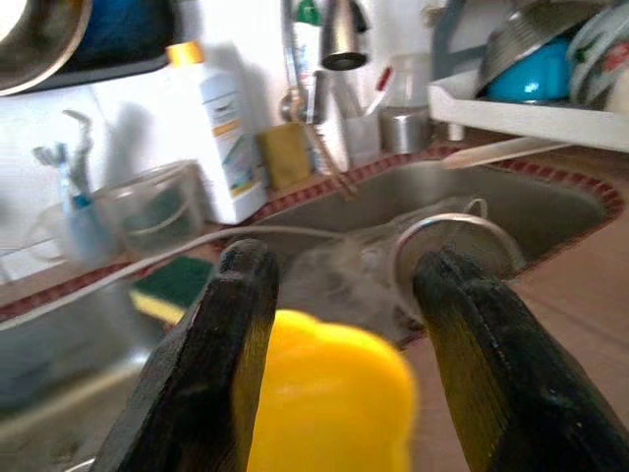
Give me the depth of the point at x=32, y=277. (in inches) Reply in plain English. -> I'd say 20.6 inches.
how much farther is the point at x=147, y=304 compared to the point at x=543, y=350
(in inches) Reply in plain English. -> 13.1 inches more distance.
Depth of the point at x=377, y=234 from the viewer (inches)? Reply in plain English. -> It's 24.5 inches away.
